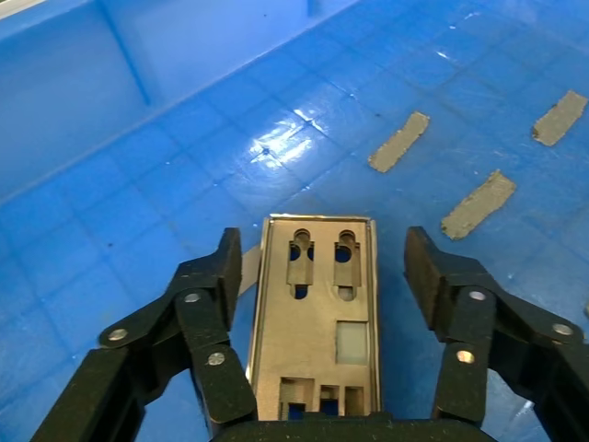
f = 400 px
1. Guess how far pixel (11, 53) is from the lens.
170mm
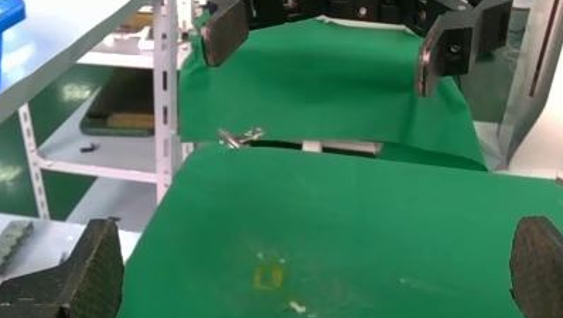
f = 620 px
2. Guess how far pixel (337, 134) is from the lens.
1502mm
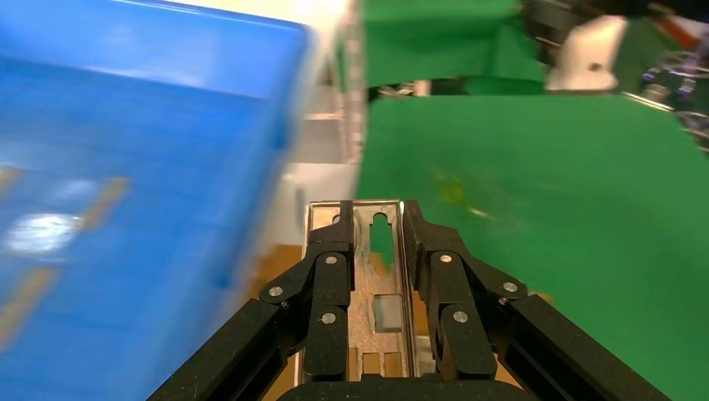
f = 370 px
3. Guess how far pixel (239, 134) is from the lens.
289mm
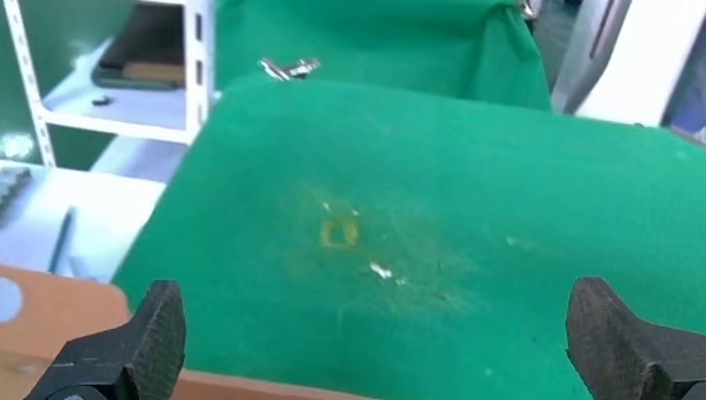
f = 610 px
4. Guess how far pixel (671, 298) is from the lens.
497mm
